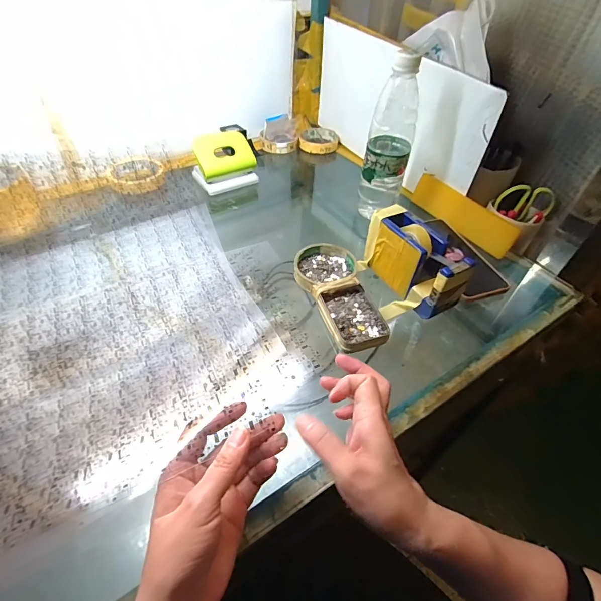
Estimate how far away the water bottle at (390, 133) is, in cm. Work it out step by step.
Opposite edges: (406, 50), (368, 219)
Physical span ≈ 25.0 cm
Span in pixels = √((406 - 368)² + (219 - 50)²) = 173 px
Focal length ≈ 350 px
Depth = focal length · physical span / span in pixels = 350 · 25.0 / 173 = 50.6 cm
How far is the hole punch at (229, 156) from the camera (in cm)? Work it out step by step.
Opposite edges: (192, 174), (256, 156)
Physical span ≈ 11.8 cm
Span in pixels = √((256 - 192)² + (174 - 156)²) = 66 px
Depth = focal length · physical span / span in pixels = 350 · 11.8 / 66 = 62.6 cm
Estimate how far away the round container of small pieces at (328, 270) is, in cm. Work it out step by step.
Opposite edges: (293, 268), (356, 268)
Physical span ≈ 8.4 cm
Span in pixels = 356 - 293 = 63 px
Depth = focal length · physical span / span in pixels = 350 · 8.4 / 63 = 46.7 cm
